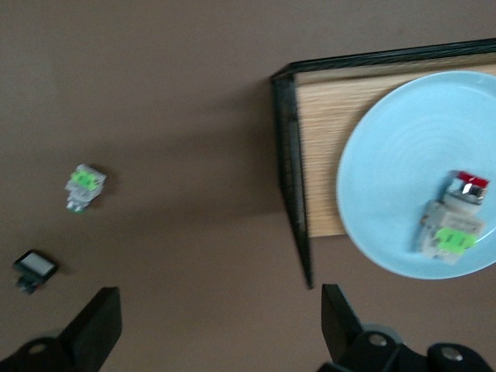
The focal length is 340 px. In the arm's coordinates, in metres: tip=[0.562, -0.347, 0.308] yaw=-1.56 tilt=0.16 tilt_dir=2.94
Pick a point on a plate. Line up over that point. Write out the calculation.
Plate: pixel (448, 121)
Spot straight below the gripper: (244, 154)
Offset right in the picture ~ 0.182 m
Offset up in the picture ~ 0.063 m
Picture right, in the arm's axes = (cos(yaw), sin(yaw)) = (cos(-1.56), sin(-1.56)) = (0.011, -1.000)
Picture up, in the arm's axes = (-sin(yaw), cos(yaw)) = (1.000, 0.011)
Move = offset right * picture right + offset up * picture up = 0.182 * (0.011, -1.000) + 0.063 * (1.000, 0.011) = (0.065, -0.181) m
Target = tip + move = (0.562, -0.347) + (0.065, -0.181) = (0.627, -0.528) m
Length of the move = sqrt(0.065**2 + (-0.181)**2) = 0.192 m
Already lined up (within 0.02 m)? 0.192 >= 0.02, so no
